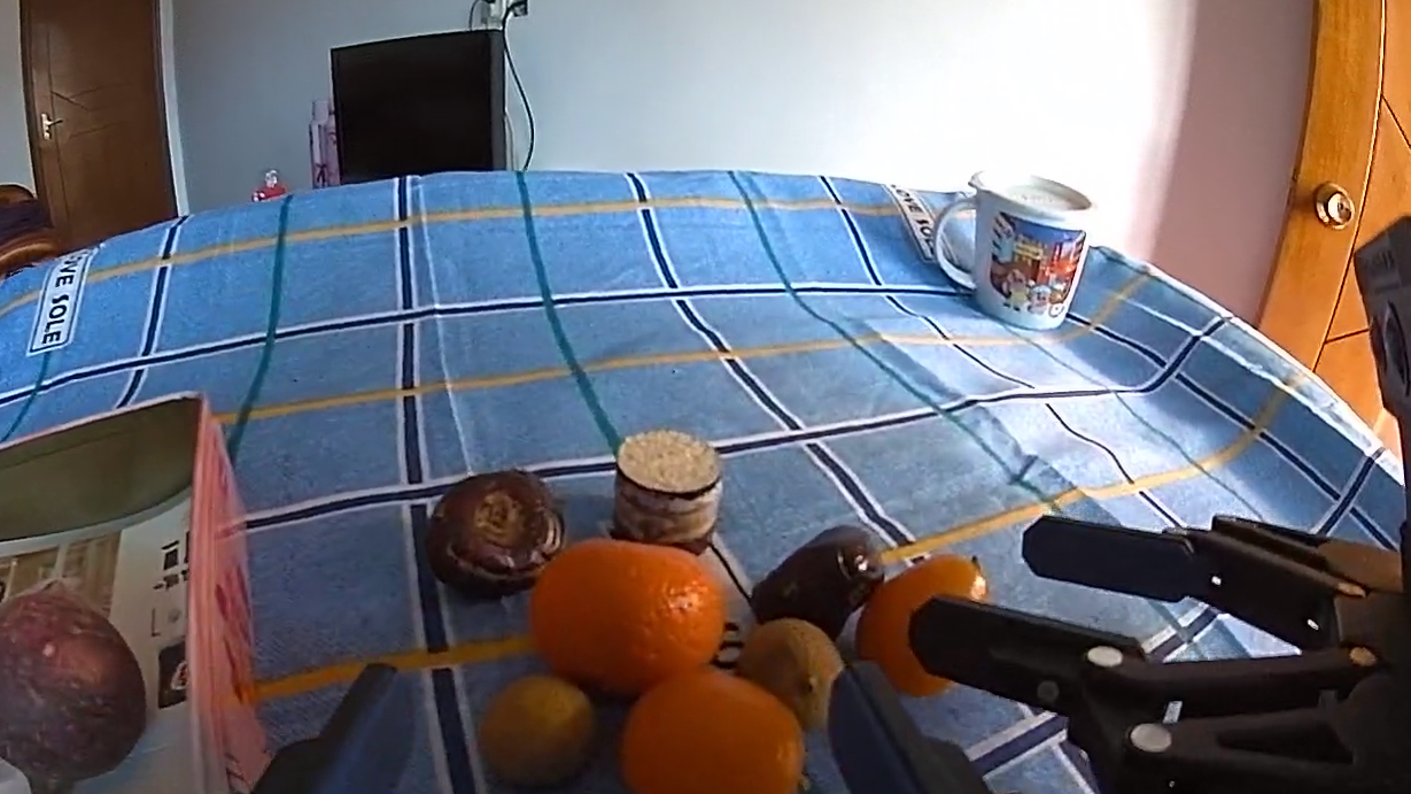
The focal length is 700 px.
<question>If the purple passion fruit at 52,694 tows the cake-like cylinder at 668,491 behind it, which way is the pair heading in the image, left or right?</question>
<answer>left</answer>
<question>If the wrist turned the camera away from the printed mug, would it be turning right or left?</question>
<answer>left</answer>
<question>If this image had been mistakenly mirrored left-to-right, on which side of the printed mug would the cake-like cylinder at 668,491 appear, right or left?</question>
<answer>right</answer>
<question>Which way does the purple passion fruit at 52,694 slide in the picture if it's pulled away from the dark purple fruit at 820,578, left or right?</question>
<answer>left</answer>
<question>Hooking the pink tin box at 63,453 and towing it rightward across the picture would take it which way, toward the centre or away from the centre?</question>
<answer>toward the centre</answer>
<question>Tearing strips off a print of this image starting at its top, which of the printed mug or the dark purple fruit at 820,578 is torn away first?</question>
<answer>the printed mug</answer>
